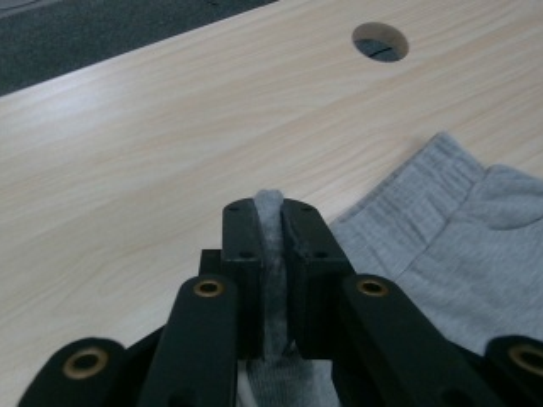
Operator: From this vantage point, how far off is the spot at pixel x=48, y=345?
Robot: 18.5 centimeters
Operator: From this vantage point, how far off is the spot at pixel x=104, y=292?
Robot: 20.2 centimeters
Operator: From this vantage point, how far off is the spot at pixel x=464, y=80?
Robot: 32.3 centimeters
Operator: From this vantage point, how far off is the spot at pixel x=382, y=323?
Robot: 6.2 centimeters
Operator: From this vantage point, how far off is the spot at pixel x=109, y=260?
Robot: 21.0 centimeters
